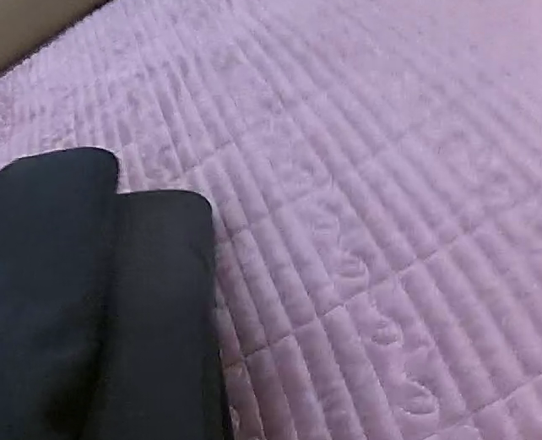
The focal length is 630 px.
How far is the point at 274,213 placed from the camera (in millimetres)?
299

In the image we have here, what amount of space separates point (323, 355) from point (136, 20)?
464mm

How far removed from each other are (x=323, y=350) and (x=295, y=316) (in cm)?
2.3

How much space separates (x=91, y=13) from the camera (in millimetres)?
692

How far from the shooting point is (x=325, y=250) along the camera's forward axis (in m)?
0.267

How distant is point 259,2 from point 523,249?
13.32 inches

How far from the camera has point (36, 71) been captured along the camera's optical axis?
2.033 ft

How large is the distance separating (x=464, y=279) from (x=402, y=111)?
11.6cm

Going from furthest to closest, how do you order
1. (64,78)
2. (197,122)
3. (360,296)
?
(64,78) > (197,122) > (360,296)

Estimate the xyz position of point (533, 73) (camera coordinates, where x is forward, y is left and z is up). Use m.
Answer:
(0.297, -0.136, 0.077)

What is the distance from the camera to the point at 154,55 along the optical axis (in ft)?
1.672

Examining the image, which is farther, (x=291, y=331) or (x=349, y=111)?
(x=349, y=111)

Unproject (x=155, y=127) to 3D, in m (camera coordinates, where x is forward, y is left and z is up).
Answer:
(0.412, 0.074, 0.062)

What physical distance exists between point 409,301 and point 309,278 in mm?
47

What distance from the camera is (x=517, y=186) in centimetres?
24.8

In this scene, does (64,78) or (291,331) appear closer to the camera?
(291,331)

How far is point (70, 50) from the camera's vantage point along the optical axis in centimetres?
61.7

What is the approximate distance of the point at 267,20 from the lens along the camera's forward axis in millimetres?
460

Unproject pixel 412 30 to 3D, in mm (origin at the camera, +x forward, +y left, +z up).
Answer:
(369, -89, 116)

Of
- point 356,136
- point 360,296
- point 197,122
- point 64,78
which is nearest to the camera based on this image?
point 360,296

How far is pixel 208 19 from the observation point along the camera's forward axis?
0.510m

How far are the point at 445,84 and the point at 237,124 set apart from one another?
0.404 ft

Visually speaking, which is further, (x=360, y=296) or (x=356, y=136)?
(x=356, y=136)
